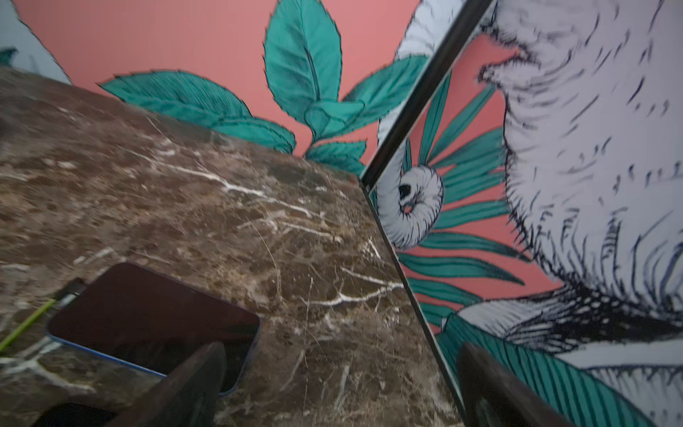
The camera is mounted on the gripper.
Query: Along the approach direction, how far is the dark plug at pixel (x=70, y=290) past the fingertips? A rough figure will do.
Result: 9 centimeters
Query: So is the dark plug at pixel (x=70, y=290) left of the fingers, or right of them?
Result: Left
